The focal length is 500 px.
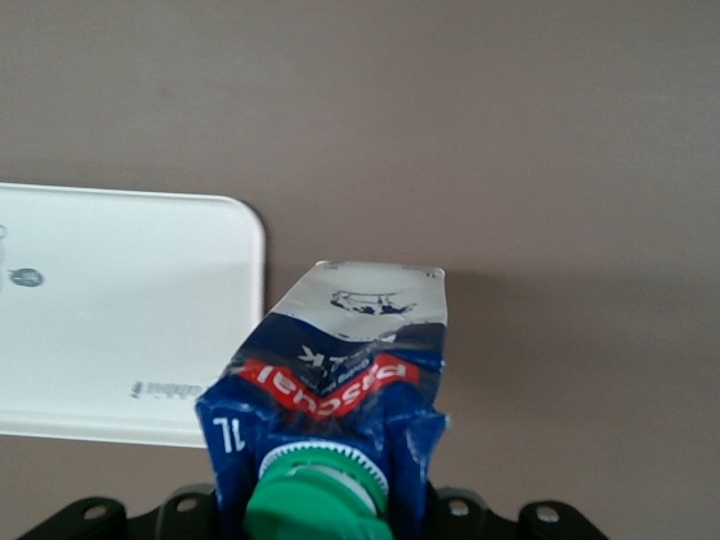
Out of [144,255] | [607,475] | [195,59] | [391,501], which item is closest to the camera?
[391,501]

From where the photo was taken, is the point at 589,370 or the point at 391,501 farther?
the point at 589,370

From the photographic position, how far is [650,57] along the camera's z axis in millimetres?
381

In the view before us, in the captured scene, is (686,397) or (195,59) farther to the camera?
(686,397)

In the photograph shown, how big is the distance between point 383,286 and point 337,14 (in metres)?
0.25

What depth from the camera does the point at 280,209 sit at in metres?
0.41

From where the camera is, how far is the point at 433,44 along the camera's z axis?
0.39m

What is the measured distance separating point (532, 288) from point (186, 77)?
32.6cm

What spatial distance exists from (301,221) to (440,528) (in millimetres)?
328

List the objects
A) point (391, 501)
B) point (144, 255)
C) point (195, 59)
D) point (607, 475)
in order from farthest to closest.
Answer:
point (607, 475) → point (144, 255) → point (195, 59) → point (391, 501)

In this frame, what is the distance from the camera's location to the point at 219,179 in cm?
40.9

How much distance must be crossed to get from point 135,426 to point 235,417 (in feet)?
1.31

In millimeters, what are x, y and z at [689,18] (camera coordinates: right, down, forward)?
(249, -189, 375)

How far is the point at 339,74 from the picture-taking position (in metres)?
0.39

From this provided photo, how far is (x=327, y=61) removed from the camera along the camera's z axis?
15.35 inches

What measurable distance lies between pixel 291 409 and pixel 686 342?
1.413ft

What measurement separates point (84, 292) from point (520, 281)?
369 mm

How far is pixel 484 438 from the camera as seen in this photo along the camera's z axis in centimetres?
44.4

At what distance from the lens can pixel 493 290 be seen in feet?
1.37

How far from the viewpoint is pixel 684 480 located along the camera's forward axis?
0.45m

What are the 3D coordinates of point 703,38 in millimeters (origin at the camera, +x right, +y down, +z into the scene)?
(261, -176, 377)

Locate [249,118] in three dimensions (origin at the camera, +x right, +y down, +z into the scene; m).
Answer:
(-0.087, -0.119, 0.400)

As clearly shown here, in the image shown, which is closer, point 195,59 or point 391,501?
point 391,501
